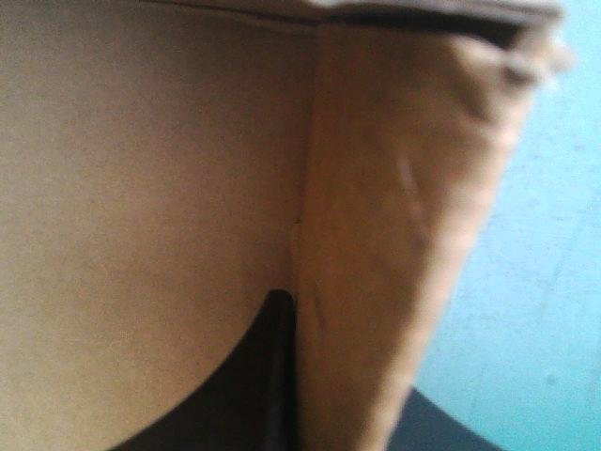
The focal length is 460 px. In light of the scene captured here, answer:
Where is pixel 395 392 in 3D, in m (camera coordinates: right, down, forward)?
(0.016, 0.031, 0.076)

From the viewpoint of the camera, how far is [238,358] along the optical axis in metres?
0.086

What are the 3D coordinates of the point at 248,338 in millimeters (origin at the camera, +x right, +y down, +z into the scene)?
(-10, 27, 94)

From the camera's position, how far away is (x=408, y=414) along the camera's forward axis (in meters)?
0.069

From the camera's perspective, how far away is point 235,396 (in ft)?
0.240

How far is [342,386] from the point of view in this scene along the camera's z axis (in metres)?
0.079

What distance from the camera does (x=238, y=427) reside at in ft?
0.210

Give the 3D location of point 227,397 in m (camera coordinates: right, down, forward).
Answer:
(-0.011, 0.030, 0.073)

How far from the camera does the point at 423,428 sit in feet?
0.212

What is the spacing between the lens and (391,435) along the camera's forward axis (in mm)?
63

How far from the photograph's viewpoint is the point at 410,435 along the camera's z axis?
2.47 inches

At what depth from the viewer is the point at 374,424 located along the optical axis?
6.6cm
